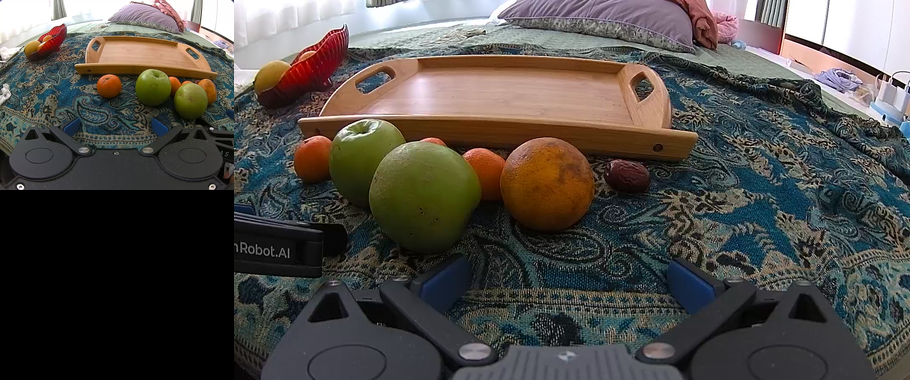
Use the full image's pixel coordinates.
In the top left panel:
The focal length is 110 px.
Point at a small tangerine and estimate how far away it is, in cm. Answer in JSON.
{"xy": [109, 86], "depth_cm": 16.3}
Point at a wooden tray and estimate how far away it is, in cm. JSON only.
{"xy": [140, 51], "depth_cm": 31.3}
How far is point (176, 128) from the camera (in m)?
0.082
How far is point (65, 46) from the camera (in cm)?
40.5
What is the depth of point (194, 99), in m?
0.118
